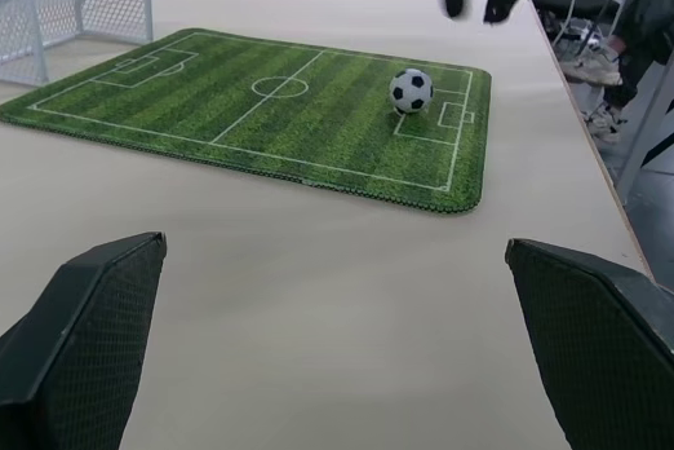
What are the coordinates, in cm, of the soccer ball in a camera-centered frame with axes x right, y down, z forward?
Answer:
(5.6, -6.8, 25.5)
